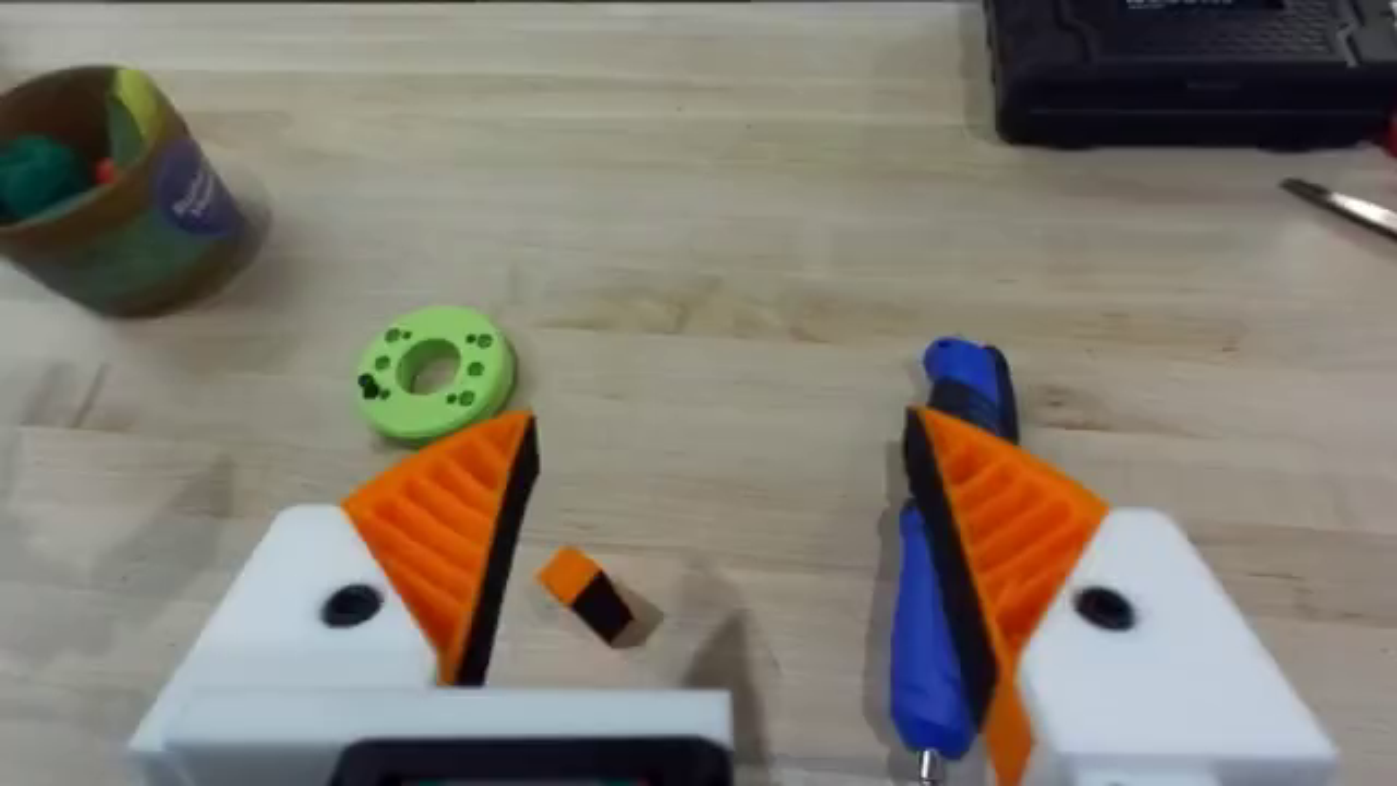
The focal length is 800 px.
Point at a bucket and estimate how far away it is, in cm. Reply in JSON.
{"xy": [127, 247], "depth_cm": 47.1}
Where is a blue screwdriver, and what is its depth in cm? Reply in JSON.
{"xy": [963, 363], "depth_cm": 41.4}
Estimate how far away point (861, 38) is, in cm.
59.6
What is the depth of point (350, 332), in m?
0.503
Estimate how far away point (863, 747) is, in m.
0.361
